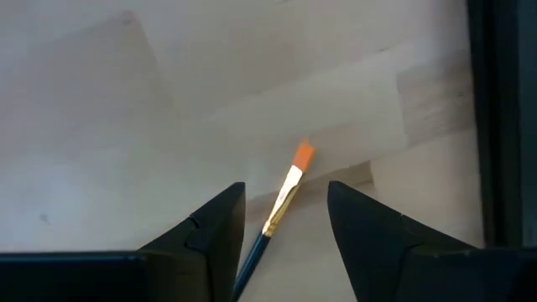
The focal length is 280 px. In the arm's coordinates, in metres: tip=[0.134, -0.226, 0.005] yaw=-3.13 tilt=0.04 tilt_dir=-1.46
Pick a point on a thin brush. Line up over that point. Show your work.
Thin brush: pixel (281, 204)
Going straight down, the gripper lands at: (290, 179)
Gap right in the picture ≈ -0.004 m
Gap up in the picture ≈ -0.013 m
Picture right, in the arm's axes = (cos(yaw), sin(yaw)) = (cos(-3.13), sin(-3.13)) = (-1.000, -0.012)
Picture up, in the arm's axes = (-sin(yaw), cos(yaw)) = (0.012, -1.000)
Move = gap right · picture right + gap up · picture up = -0.004 · (-1.000, -0.012) + (-0.013) · (0.012, -1.000) = (0.004, 0.013) m
Target = tip + move = (0.134, -0.226) + (0.004, 0.013) = (0.138, -0.213) m
Distance to move = √(0.004² + 0.013²) = 0.014 m
Lined up before the move (within 0.02 m)? 0.014 < 0.02, so yes
